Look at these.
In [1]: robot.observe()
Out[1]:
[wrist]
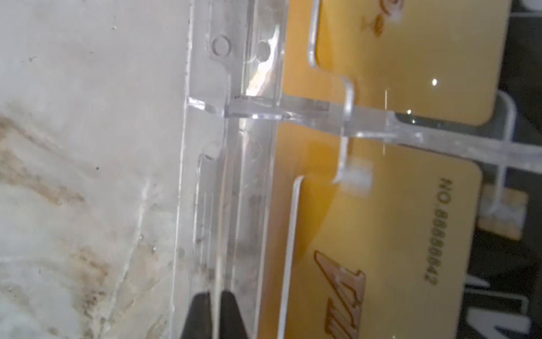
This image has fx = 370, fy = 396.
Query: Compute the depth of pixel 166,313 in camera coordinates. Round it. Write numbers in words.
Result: fifteen centimetres
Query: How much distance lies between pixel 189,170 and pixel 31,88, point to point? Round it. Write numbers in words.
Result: six centimetres
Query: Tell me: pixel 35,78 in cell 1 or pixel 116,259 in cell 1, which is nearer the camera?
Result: pixel 35,78 in cell 1
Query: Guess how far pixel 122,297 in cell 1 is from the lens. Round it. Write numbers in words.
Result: fourteen centimetres
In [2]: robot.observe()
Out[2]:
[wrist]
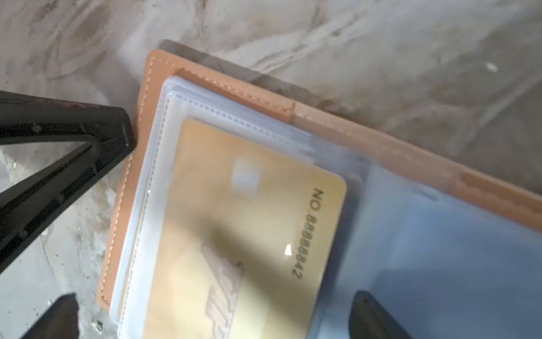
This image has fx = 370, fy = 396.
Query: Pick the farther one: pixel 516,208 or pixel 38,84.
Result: pixel 38,84
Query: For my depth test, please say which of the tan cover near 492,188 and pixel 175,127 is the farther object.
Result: pixel 175,127
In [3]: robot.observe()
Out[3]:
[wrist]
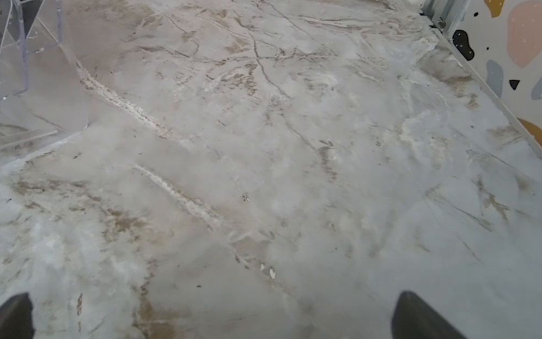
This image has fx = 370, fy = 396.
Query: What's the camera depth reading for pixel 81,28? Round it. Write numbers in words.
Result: thirty-two centimetres
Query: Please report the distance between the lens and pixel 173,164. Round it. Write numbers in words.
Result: twenty-four centimetres
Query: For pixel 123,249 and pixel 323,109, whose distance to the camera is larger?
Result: pixel 323,109
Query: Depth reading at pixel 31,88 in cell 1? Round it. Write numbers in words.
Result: eleven centimetres
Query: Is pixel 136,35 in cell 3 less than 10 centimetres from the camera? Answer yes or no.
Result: no
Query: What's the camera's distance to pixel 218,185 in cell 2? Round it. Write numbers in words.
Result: twelve centimetres
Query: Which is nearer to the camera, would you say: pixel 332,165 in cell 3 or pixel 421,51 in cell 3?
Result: pixel 332,165 in cell 3
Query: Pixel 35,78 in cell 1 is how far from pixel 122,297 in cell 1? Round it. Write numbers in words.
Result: eight centimetres
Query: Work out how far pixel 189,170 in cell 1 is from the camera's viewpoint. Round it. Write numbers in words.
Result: fourteen centimetres
